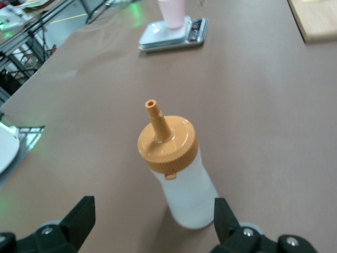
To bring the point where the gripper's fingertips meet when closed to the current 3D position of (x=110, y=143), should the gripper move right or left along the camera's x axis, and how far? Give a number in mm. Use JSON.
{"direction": "left", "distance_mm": 111}

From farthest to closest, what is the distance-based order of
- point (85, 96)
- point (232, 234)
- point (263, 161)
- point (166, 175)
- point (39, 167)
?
point (85, 96)
point (39, 167)
point (263, 161)
point (166, 175)
point (232, 234)

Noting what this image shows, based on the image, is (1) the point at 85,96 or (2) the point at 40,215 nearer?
(2) the point at 40,215

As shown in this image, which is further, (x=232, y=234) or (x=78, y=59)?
(x=78, y=59)

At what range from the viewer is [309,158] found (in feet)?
0.96

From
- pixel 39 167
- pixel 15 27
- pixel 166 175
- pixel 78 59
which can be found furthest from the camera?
pixel 15 27

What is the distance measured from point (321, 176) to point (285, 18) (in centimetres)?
48.2

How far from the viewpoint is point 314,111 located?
13.47 inches

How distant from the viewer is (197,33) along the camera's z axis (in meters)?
0.59

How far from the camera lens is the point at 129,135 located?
42.0 centimetres

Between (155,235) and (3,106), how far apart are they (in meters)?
0.68

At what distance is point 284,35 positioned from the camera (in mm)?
509

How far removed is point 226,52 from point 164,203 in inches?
16.04

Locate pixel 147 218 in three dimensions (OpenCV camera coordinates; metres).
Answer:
(-0.032, 0.133, 0.297)

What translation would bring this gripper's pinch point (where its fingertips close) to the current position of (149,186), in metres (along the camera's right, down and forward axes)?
(-0.021, 0.036, 0.166)

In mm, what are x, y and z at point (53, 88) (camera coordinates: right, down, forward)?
(-369, -125, 645)

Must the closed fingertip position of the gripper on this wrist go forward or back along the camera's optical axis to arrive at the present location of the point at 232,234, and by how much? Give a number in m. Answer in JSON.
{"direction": "back", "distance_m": 0.059}

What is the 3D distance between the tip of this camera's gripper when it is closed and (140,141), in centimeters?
5.2

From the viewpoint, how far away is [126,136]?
0.42 m

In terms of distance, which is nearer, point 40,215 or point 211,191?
point 211,191

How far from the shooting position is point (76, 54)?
30.62 inches

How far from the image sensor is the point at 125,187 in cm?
34.0

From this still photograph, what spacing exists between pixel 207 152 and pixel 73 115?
1.183 ft

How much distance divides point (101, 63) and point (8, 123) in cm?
32.3

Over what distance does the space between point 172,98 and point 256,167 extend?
236 mm

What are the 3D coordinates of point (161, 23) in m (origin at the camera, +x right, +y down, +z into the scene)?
(-0.027, -0.343, 0.665)

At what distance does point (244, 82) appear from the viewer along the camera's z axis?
1.425 ft
